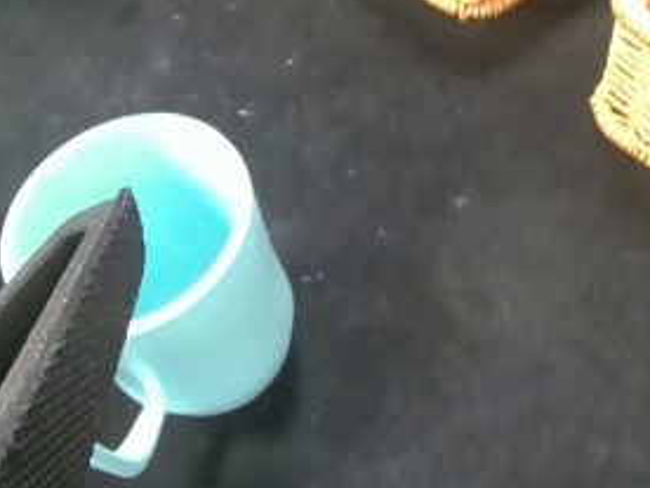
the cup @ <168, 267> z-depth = 30.1 centimeters
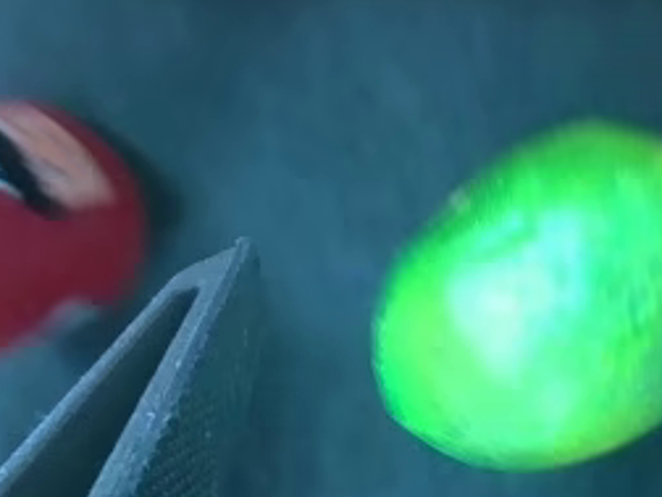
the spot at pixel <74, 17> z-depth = 22.9 centimeters
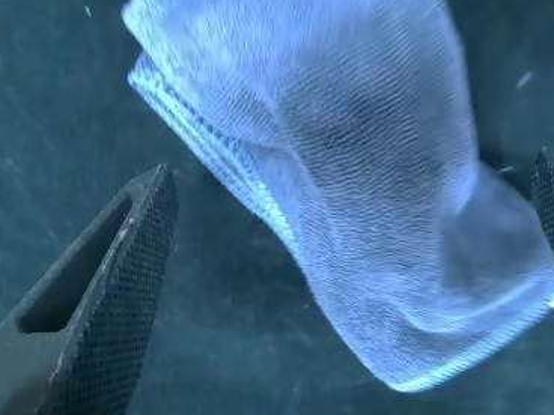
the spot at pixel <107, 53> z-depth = 14.8 centimeters
